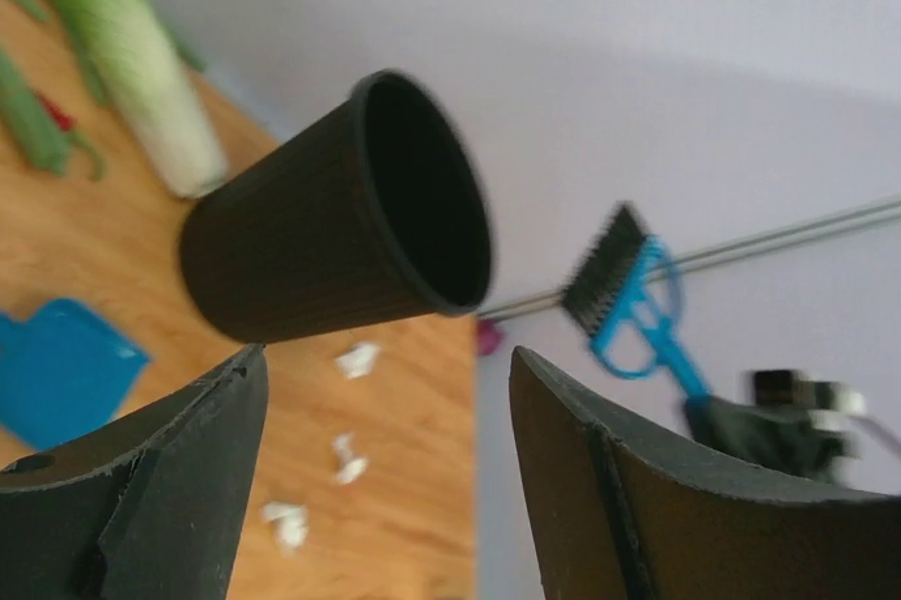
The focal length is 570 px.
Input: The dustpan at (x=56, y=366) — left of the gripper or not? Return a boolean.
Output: true
